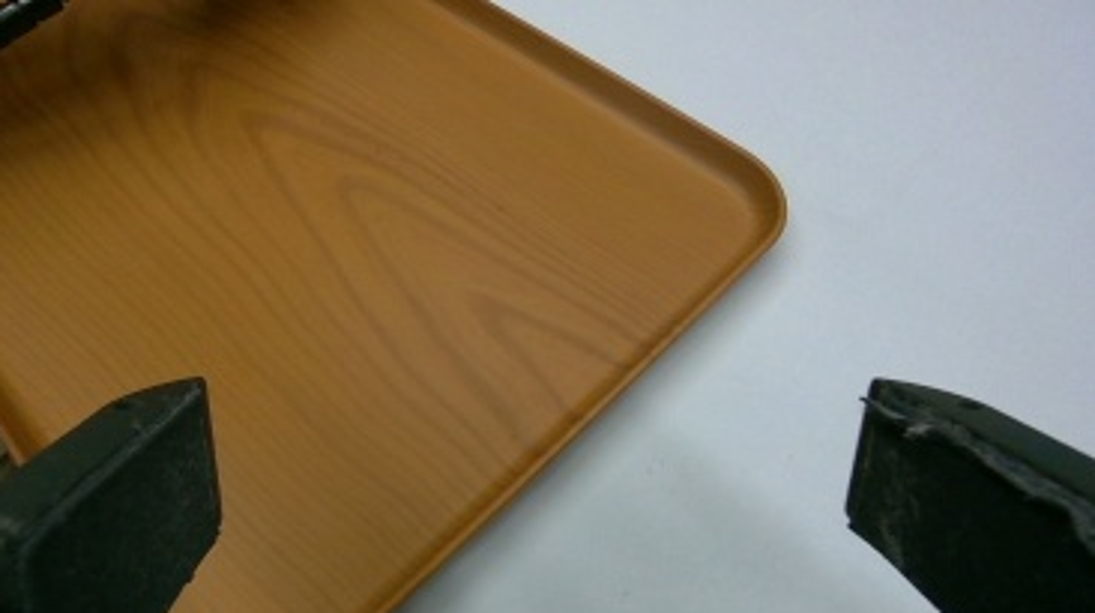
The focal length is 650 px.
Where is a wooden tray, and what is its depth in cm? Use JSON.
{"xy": [333, 201], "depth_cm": 25.5}
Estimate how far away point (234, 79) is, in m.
0.30
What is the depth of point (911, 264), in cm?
24.4
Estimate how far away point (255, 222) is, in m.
0.25
